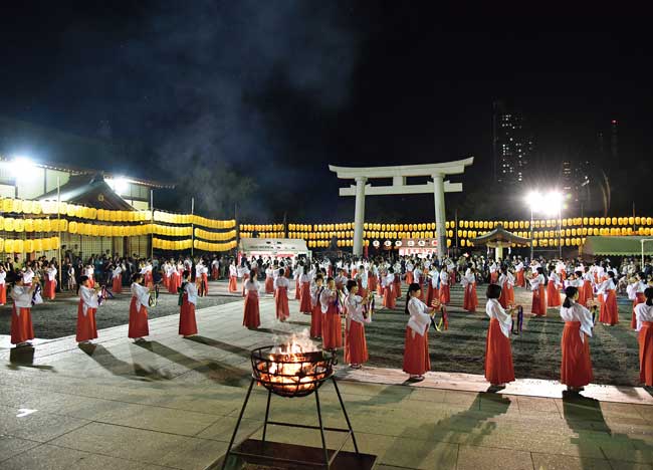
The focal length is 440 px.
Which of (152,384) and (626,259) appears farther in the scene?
(626,259)

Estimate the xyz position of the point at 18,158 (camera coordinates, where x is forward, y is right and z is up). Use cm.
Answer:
(2016, -1404, 350)

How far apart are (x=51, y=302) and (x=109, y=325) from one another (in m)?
5.93

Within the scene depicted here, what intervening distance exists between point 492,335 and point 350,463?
3670mm

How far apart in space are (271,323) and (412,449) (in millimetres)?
8197

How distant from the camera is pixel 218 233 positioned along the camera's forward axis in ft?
100

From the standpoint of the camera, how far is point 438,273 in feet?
49.9

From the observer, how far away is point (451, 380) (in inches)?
266

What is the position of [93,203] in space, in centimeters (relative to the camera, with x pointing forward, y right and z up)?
(2139, -1125, 153)

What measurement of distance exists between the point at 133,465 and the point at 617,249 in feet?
90.8

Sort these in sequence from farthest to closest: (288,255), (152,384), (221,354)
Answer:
1. (288,255)
2. (221,354)
3. (152,384)

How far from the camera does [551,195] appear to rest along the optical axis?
27.0m

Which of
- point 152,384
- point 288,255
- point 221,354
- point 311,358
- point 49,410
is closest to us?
point 311,358

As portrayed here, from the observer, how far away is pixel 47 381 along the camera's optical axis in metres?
6.39

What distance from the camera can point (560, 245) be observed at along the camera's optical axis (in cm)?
2822

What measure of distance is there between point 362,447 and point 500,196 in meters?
49.4

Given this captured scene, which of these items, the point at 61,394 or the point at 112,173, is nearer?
the point at 61,394

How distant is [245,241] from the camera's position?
31719 millimetres

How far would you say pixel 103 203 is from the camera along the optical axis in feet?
72.2

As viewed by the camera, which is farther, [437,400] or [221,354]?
[221,354]

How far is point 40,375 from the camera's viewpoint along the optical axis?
673cm

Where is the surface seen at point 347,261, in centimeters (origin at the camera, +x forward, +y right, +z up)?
(3039, 142, -183)

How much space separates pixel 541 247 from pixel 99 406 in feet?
123
